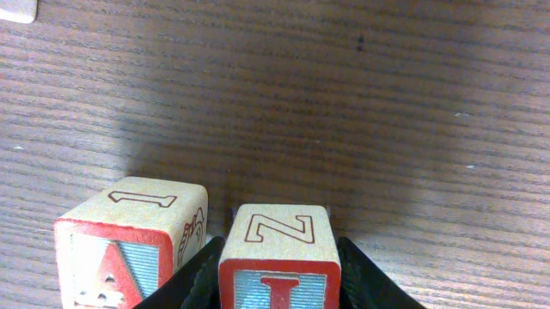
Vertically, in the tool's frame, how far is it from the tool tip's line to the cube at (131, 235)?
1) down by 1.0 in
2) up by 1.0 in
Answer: 2)
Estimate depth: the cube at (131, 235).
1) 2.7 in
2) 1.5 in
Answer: 1)
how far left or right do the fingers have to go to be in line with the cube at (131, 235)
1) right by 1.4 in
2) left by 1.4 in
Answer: 2)
